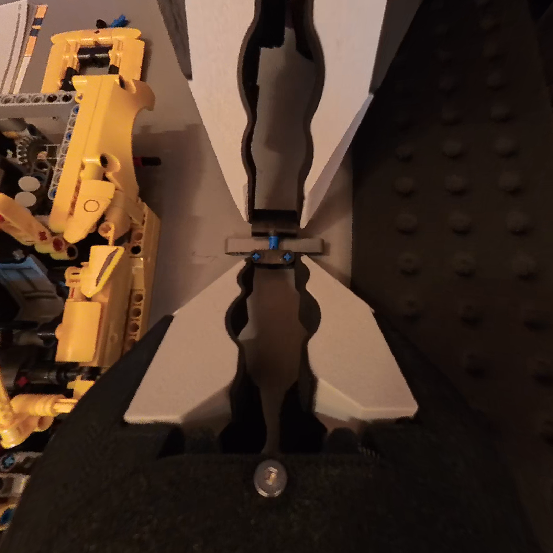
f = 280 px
Operator: Out of the surface at (336, 35) and the surface at (446, 269), which one is the farther away?
Robot: The surface at (446, 269)
Operator: Out of the surface at (224, 405) and the surface at (504, 320), which one is the farther away?
Robot: The surface at (504, 320)
Operator: What's the z-distance of the surface at (486, 336) from the camera, in meters?
Robot: 0.117 meters
Operator: More than 0.057 meters between the camera and the surface at (73, 306)? Write 1 for yes and 0 for no.
Robot: 1
Operator: How far does the surface at (506, 306) lie from the point of view of this shot, in meters?
Robot: 0.119 meters
Operator: What's the spatial distance between the surface at (504, 320) and the surface at (336, 35), in meters?
Robot: 0.130 meters
